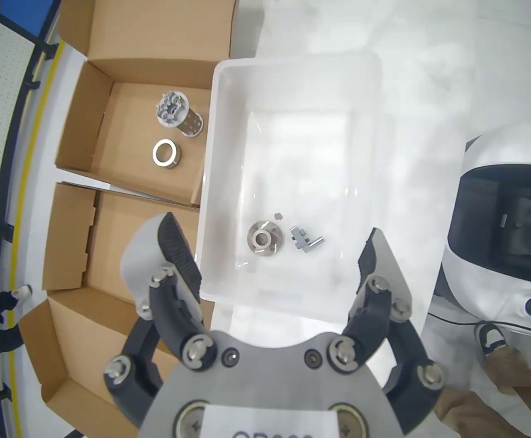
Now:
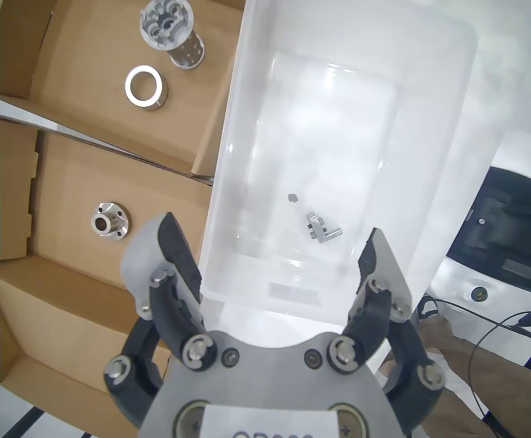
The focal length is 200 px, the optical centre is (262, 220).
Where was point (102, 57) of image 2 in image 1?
[138, 138]
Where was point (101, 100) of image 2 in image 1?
[138, 166]
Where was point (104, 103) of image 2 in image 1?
[140, 167]
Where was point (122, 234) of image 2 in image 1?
hidden
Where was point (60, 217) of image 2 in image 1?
[108, 252]
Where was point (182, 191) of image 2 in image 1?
[192, 222]
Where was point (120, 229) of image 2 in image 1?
hidden
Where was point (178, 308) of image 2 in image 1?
on the gripper
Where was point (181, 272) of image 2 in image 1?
on the gripper
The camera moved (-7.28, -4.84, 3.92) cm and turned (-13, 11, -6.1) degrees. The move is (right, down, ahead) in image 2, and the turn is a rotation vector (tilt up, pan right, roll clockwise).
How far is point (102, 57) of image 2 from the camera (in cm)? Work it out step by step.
In image 1: (138, 138)
Lens distortion: too large to triangulate
Depth by eye ≈ 24.0 cm
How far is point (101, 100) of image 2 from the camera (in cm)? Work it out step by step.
In image 1: (138, 166)
Lens distortion: too large to triangulate
Depth by eye ≈ 25.1 cm
